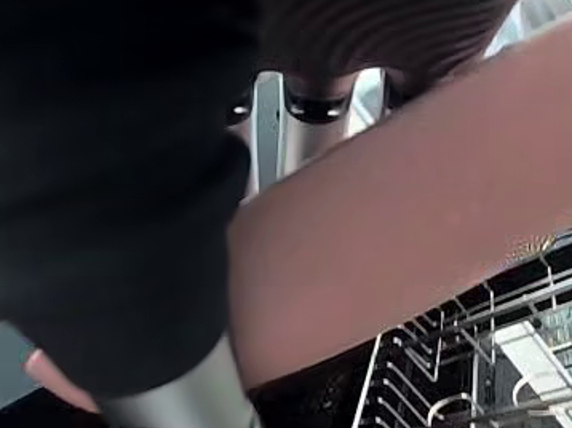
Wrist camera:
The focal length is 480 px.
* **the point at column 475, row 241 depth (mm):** 93
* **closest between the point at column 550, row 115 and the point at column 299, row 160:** point at column 550, row 115
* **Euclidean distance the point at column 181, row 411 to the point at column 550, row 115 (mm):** 76
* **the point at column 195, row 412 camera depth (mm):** 75
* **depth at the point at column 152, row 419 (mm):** 73
